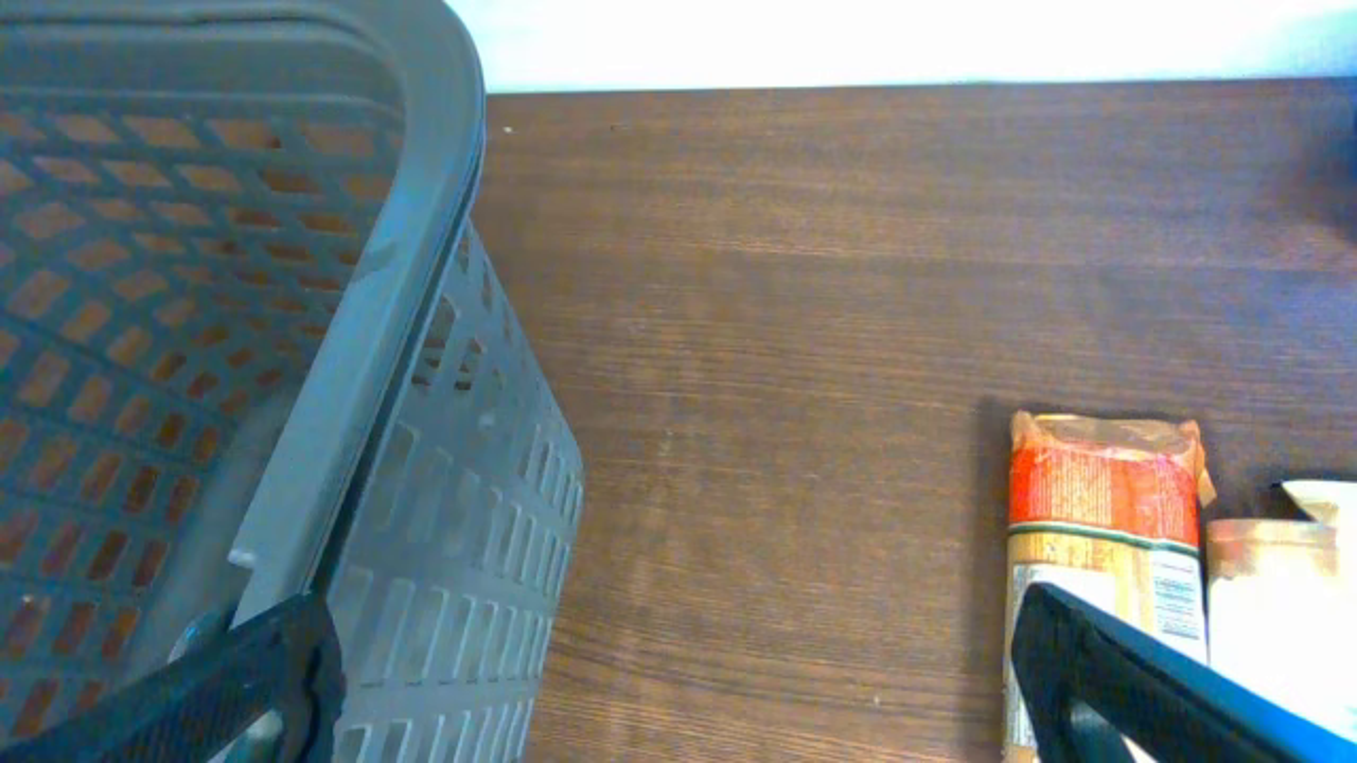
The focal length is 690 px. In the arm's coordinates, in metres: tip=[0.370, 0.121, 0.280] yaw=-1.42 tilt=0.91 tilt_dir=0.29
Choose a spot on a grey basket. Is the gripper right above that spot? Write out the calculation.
Grey basket: pixel (185, 424)
Where the gripper would land: (774, 685)
Error right in the picture ≈ -0.337 m
Error up in the picture ≈ 0.137 m
Picture right, in the arm's axes = (cos(yaw), sin(yaw)) = (cos(-1.42), sin(-1.42)) = (0.150, -0.989)
Picture up, in the arm's axes = (-sin(yaw), cos(yaw)) = (0.989, 0.150)
Move = error right · picture right + error up · picture up = -0.337 · (0.150, -0.989) + 0.137 · (0.989, 0.150) = (0.085, 0.354) m
New position = tip + move = (0.370, 0.121) + (0.085, 0.354) = (0.455, 0.475) m
Distance to move = √(0.085² + 0.354²) = 0.364 m
Lined up (within 0.02 m)? 0.364 ≥ 0.02, so no
